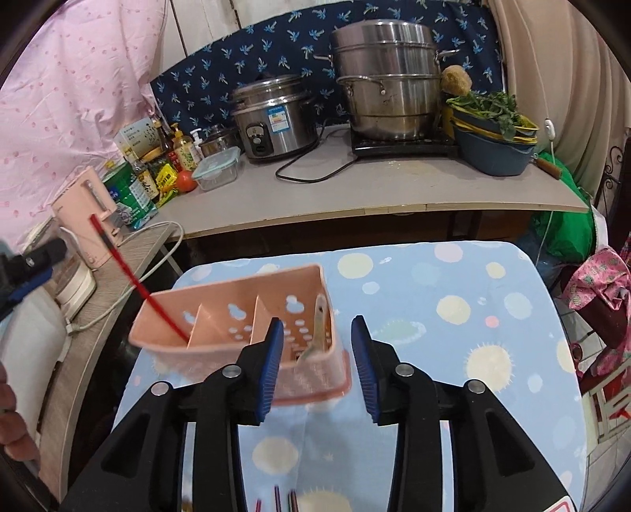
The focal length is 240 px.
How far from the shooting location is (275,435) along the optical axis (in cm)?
21.7

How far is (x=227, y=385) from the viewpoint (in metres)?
0.068

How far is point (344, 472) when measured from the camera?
0.175m

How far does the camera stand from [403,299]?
1.013ft

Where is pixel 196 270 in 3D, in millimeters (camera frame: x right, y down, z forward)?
(-252, 13, 466)

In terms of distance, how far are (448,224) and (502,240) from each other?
20.2cm

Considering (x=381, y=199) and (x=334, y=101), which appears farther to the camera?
(x=334, y=101)

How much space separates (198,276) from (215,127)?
26.62 inches

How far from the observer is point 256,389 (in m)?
0.071

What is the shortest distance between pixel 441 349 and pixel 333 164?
19.79 inches

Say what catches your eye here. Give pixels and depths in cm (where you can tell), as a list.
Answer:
- cloth-covered tabletop (454, 315): 27.1 cm
- counter (375, 189): 46.5 cm
- rice cooker (271, 118): 58.3 cm
- spoon (316, 335): 21.0 cm
- kettle (88, 213)
- chopstick (129, 272): 18.7 cm

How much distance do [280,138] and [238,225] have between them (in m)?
0.321

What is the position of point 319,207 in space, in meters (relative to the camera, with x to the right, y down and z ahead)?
(0.004, -0.108, 0.454)

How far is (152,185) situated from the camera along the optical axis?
0.708 meters

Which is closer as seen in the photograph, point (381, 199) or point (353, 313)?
point (353, 313)

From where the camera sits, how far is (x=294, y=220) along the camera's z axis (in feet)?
1.507

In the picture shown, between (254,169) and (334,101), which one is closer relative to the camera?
(254,169)

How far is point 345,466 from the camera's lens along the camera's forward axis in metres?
0.179
